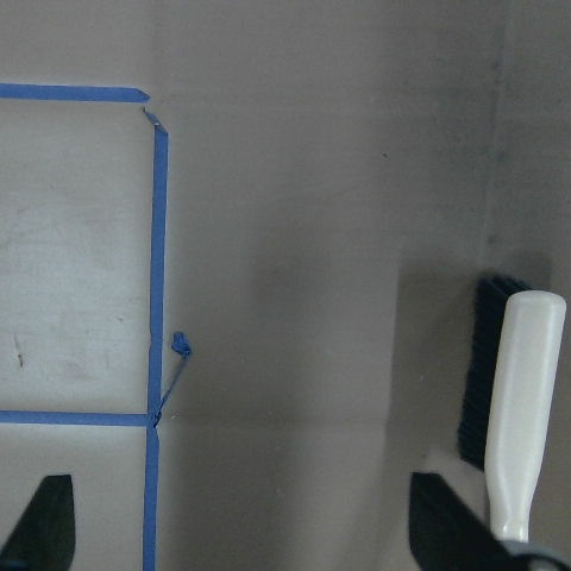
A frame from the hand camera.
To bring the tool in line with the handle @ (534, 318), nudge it right.
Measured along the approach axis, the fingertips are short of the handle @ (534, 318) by 7.9 inches.
